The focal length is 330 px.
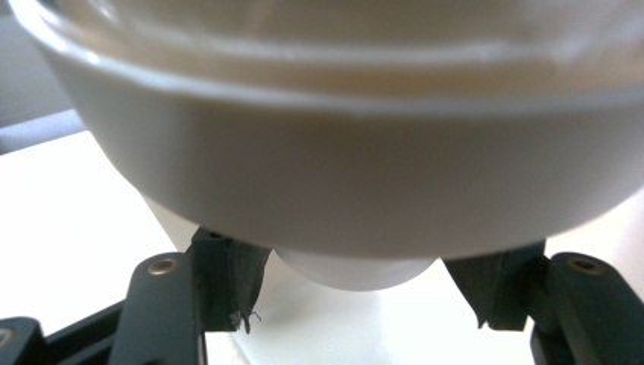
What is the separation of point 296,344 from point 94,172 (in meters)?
0.272

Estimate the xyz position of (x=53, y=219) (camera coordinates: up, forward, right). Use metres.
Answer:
(-0.032, 0.280, -0.230)

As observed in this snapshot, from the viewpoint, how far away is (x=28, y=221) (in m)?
0.283

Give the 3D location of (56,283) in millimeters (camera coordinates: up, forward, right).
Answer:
(-72, 233, -189)

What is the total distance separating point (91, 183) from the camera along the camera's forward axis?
1.019 feet

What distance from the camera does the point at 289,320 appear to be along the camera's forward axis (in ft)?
0.622

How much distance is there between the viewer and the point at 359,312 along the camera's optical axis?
188 mm

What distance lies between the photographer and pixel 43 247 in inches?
10.22

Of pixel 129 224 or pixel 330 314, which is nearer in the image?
pixel 330 314

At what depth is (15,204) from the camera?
0.989 ft

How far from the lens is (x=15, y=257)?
0.255m

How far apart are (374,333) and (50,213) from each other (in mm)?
293

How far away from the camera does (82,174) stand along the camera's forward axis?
1.059 feet

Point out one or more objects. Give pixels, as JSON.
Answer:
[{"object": "lowest cup", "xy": [357, 269]}]

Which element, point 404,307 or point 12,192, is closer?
point 404,307

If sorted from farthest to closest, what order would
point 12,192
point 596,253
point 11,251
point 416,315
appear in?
1. point 12,192
2. point 11,251
3. point 596,253
4. point 416,315

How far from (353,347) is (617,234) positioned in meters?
0.200

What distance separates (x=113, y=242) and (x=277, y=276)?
5.60 inches
